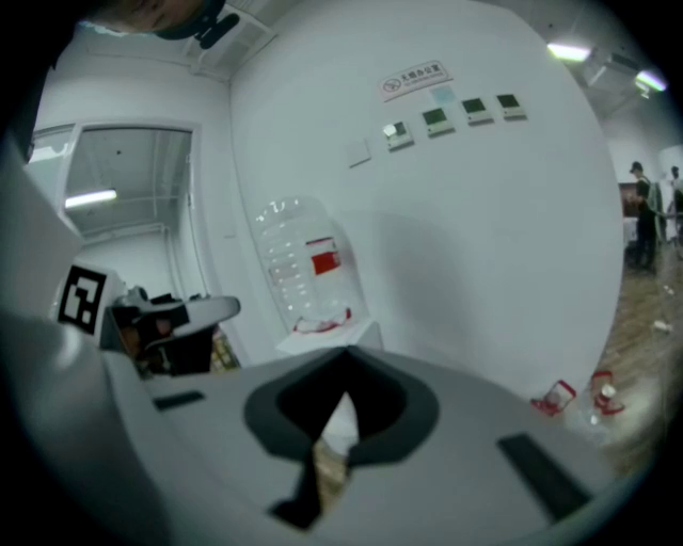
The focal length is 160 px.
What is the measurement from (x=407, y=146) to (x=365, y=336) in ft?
2.072

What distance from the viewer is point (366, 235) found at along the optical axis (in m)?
0.555

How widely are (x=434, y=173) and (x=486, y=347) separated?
589 millimetres

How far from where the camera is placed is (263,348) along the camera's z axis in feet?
3.525

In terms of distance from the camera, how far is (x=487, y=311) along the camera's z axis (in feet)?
1.300

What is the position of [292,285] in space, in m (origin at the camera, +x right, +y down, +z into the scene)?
(-0.147, 0.043, 0.448)

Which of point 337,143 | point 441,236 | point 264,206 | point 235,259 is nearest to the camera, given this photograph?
point 441,236

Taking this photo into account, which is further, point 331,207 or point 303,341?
point 331,207

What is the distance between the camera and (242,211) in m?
0.932

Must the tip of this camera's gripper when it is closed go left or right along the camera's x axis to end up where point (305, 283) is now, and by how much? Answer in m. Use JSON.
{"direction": "left", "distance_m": 0.100}

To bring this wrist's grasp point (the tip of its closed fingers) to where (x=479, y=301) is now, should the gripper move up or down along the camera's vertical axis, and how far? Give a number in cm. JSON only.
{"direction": "down", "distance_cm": 4.2}

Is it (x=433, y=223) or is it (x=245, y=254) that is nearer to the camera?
(x=433, y=223)

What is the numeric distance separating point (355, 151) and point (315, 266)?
0.429 metres

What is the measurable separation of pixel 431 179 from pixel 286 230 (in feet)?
1.463

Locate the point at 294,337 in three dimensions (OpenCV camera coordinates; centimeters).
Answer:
(-19.0, 25.5, 56.9)

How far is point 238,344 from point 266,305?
1.148ft

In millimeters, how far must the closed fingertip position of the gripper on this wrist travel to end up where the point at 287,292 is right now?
392

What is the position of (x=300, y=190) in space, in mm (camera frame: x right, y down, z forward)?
(-194, -356, 657)

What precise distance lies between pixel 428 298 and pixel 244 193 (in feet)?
3.837

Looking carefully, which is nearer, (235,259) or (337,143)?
(337,143)

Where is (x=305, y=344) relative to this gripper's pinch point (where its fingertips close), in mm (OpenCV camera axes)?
(-122, 198, 398)

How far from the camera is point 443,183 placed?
1.275 feet

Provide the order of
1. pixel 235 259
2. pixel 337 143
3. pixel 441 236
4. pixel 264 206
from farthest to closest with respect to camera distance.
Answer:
pixel 235 259 > pixel 264 206 > pixel 337 143 > pixel 441 236

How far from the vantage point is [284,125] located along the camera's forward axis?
0.617 metres

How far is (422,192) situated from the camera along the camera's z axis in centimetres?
42.7

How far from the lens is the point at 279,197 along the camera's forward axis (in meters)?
0.737

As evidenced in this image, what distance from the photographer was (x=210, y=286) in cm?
86.0
